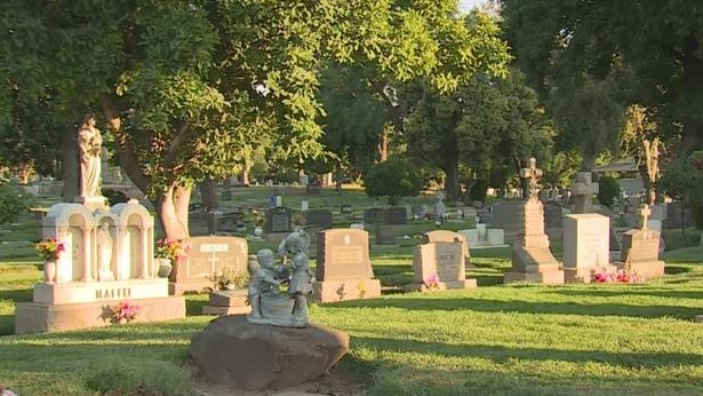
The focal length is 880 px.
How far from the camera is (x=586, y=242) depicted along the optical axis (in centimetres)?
1925

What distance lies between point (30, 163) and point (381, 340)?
107 feet

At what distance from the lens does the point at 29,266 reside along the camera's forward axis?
20763mm

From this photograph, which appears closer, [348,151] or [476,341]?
[476,341]

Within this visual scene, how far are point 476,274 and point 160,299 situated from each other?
8762mm

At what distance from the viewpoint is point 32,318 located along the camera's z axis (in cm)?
1292

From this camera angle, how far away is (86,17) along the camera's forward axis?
22.6 ft

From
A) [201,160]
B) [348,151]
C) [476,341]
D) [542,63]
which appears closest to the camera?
[476,341]

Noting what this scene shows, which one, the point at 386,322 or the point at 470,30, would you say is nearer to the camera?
the point at 386,322

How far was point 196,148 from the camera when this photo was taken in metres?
17.9

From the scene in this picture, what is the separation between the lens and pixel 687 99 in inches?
1331

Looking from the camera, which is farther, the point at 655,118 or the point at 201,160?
the point at 655,118

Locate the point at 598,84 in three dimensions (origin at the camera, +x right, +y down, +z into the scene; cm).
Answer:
(1287, -593, 4603)

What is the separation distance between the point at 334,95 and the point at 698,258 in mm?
41192

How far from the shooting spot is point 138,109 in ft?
49.7

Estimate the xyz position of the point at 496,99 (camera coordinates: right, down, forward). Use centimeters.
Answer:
(826, -562, 5024)

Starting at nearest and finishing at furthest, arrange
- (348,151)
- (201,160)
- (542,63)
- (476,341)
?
(476,341), (201,160), (542,63), (348,151)

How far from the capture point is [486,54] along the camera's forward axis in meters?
19.1

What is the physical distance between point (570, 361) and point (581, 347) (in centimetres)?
79

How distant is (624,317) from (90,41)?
820 centimetres

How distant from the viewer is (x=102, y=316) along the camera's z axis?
13.2m

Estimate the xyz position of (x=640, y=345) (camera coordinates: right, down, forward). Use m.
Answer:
(3.13, 1.59, 9.56)

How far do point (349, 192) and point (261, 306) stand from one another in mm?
59018
